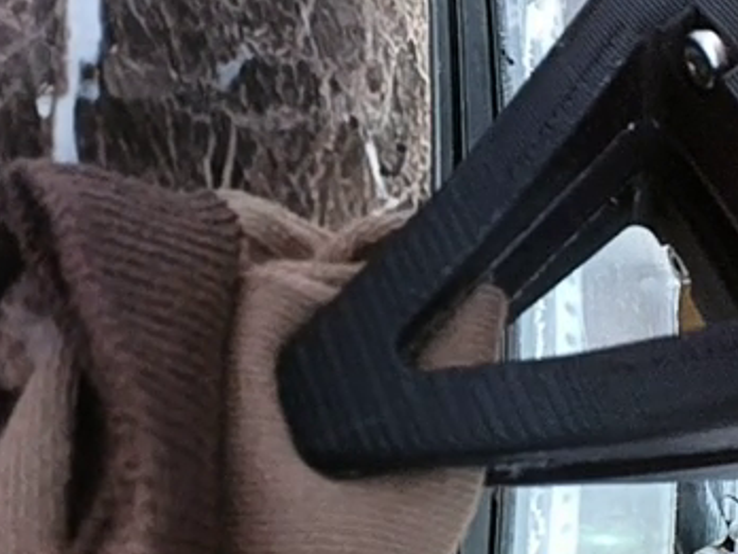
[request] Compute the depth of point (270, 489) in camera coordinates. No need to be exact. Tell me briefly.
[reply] Somewhere near 8 cm.
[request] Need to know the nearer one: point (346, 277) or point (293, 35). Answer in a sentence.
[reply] Point (346, 277) is nearer.
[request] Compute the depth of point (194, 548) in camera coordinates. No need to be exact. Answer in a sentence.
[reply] It's about 7 cm away.
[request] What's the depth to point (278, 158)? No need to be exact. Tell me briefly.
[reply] Approximately 11 cm.
